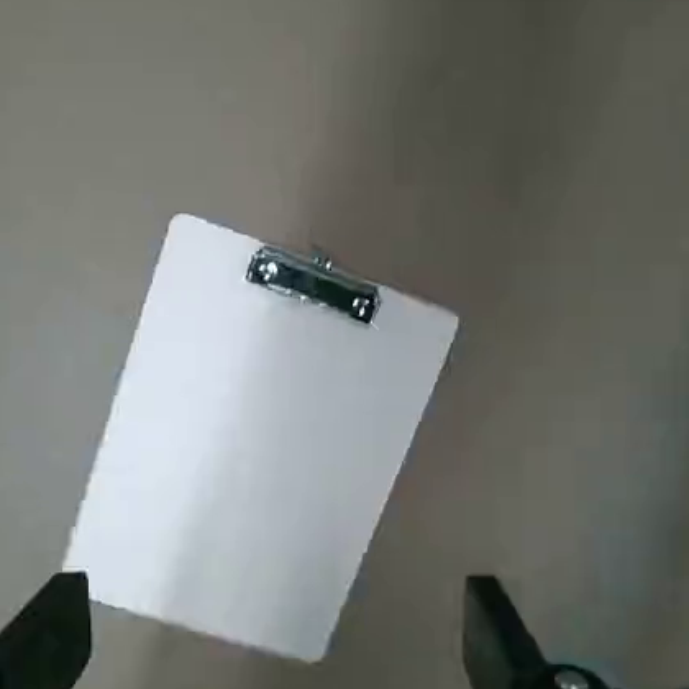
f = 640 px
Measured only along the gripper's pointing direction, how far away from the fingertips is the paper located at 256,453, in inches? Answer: 12.9 inches
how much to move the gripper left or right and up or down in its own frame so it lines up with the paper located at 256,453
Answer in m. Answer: left 0.042 metres, then down 0.049 metres
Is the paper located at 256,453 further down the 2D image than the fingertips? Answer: no
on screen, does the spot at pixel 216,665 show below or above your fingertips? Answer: below
